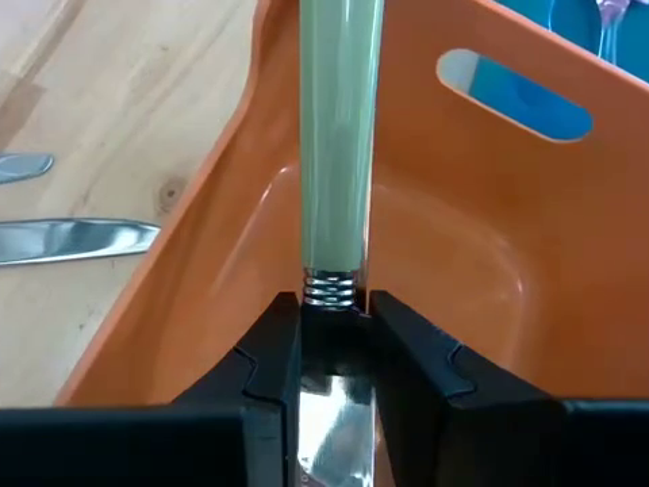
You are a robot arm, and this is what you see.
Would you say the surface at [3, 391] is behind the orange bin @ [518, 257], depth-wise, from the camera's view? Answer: No.
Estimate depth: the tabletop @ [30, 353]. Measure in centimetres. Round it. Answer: Estimated at 14 cm.
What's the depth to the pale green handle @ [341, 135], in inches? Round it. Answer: I'd say 3 in.
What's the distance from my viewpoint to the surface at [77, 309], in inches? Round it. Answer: The camera is 6 in from the surface at [77, 309].
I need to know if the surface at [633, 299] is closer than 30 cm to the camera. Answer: Yes.
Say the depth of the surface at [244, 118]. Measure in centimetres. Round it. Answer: The depth is 12 cm.
